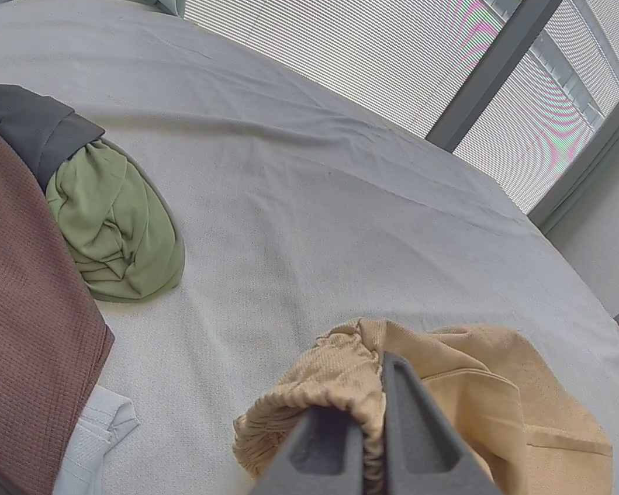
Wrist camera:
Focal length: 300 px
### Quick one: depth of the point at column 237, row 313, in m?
0.247

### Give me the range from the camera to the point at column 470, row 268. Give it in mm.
487

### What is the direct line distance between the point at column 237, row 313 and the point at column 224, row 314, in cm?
1.1

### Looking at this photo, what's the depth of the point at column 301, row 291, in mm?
290

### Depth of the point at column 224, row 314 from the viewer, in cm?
24.1

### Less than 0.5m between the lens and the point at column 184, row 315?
Yes.

